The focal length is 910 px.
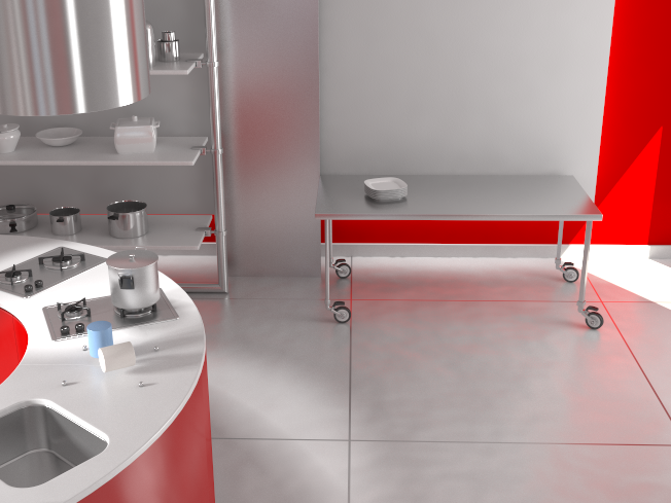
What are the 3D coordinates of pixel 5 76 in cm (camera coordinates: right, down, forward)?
(-108, -57, 295)

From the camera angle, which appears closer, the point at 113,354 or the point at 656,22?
the point at 113,354

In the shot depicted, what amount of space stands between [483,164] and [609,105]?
36.1 inches

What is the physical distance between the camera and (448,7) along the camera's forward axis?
5.28 m

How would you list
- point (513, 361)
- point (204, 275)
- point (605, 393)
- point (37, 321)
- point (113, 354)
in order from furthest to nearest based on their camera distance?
point (204, 275)
point (513, 361)
point (605, 393)
point (37, 321)
point (113, 354)

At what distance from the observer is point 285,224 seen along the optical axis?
5731mm

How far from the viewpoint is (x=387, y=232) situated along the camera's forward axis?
613 cm

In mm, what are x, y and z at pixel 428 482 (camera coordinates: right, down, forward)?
(391, 972, 3869)

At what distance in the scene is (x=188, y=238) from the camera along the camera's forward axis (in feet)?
17.6

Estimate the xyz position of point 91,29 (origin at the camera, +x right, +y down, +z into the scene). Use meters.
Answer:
(-0.80, -0.73, 2.95)

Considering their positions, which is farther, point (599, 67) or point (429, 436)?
point (599, 67)

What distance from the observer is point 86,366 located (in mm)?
2996

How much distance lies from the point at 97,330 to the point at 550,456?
2127 mm

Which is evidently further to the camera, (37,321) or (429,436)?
(429,436)

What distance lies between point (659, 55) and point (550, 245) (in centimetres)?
138

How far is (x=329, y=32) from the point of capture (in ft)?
17.5

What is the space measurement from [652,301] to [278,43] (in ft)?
8.88

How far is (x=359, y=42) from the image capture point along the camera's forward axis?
537 cm

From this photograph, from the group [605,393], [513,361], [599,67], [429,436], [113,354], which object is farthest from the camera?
[599,67]

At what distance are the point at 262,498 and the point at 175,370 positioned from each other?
1.04 m

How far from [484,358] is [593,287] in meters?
1.22

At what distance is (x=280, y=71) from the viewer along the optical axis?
17.6 feet

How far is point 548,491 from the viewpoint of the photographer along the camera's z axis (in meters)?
3.82
